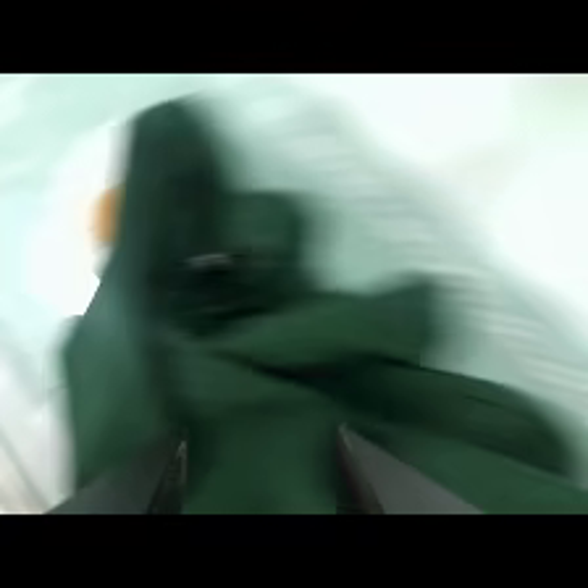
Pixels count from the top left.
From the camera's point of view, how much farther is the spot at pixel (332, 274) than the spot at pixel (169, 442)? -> 14.5 cm
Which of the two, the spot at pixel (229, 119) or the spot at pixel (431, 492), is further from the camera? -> the spot at pixel (229, 119)
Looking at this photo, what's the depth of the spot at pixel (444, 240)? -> 28.7 cm
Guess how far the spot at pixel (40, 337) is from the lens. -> 45.6 cm
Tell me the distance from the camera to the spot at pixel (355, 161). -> 30.6 cm
